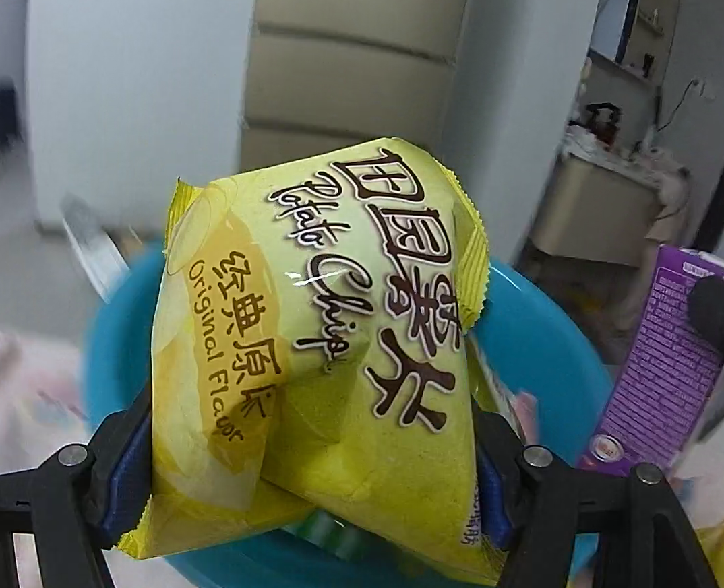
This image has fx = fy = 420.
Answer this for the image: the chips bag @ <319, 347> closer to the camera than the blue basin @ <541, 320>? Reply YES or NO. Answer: YES.
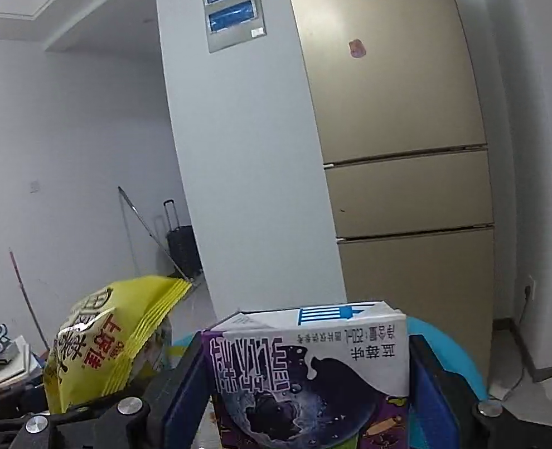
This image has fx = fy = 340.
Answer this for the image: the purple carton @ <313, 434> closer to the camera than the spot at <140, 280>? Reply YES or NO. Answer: YES.
